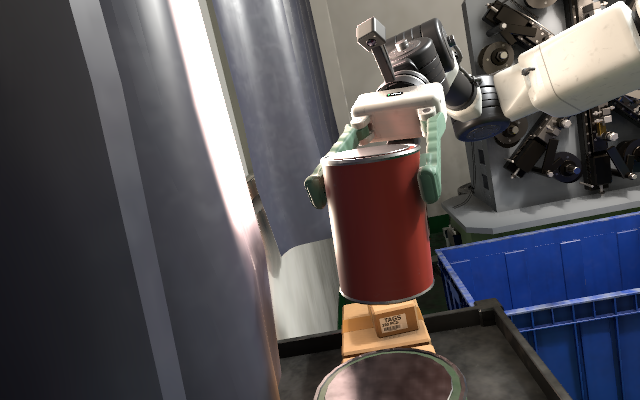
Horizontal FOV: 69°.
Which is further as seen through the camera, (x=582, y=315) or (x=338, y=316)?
(x=338, y=316)

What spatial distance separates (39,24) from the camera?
0.478 feet

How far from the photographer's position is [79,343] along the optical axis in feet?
0.52

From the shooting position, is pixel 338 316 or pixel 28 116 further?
pixel 338 316

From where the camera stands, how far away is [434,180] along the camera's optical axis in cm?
38.6

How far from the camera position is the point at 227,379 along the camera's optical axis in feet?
1.09

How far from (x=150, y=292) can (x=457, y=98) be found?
27.35 inches

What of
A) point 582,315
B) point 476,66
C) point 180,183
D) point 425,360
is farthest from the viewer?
point 476,66

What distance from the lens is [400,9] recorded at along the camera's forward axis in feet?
13.10

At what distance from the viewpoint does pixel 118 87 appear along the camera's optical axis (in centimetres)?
16.6

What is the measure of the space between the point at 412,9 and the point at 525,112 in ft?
11.55

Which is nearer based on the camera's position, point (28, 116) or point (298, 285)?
point (28, 116)

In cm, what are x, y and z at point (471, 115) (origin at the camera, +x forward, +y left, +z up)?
(81.9, -26.9, 15.0)

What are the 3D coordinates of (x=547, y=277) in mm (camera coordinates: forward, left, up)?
(1617, -797, -271)

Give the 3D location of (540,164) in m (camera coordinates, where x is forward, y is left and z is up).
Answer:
(1.765, -0.843, 0.136)

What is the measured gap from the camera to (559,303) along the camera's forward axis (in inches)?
42.67

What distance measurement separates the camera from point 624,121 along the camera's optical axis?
171.8cm

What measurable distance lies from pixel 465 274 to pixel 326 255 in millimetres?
1192

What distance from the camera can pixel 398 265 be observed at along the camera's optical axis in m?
0.40

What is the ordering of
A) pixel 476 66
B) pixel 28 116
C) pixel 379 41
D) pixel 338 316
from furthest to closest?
pixel 338 316, pixel 476 66, pixel 379 41, pixel 28 116

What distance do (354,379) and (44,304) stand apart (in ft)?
0.84

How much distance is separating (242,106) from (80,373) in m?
0.72

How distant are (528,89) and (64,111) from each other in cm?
79.6
